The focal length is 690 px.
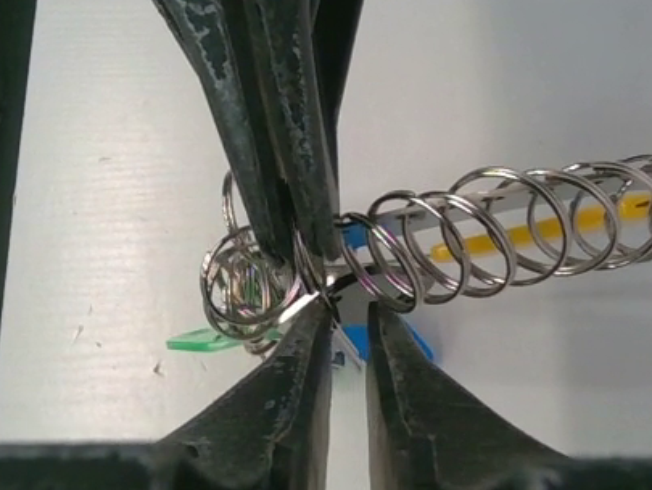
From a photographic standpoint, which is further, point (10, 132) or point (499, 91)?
point (10, 132)

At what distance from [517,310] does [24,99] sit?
249 millimetres

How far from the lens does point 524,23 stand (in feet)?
0.998

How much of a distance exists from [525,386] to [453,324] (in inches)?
1.45

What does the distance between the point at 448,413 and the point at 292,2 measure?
6.4 cm

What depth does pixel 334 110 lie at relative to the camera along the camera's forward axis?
0.455 feet

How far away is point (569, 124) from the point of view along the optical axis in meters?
0.291

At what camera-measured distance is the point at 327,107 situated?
13.8 cm

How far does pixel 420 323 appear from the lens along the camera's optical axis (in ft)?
0.916

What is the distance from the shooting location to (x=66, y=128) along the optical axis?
12.46 inches

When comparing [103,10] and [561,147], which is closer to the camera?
[561,147]

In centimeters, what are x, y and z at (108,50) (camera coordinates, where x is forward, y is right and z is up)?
(32.3, -10.0, 9.0)

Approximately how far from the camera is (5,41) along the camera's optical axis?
13.67 inches

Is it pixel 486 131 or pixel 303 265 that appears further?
pixel 486 131

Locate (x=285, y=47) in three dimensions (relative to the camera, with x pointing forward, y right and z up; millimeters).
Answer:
(107, -6, 31)

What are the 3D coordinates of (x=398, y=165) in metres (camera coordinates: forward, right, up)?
(0.296, 0.031, 0.034)

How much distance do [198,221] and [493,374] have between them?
0.453ft

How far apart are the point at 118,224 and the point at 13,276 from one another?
0.164 feet

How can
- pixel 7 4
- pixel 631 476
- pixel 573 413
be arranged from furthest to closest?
pixel 7 4 > pixel 573 413 > pixel 631 476

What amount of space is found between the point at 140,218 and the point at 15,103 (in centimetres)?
9.6

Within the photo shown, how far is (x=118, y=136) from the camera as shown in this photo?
0.313 m

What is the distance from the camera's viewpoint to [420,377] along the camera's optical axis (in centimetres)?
10.0

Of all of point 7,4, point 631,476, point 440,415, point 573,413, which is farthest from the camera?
point 7,4
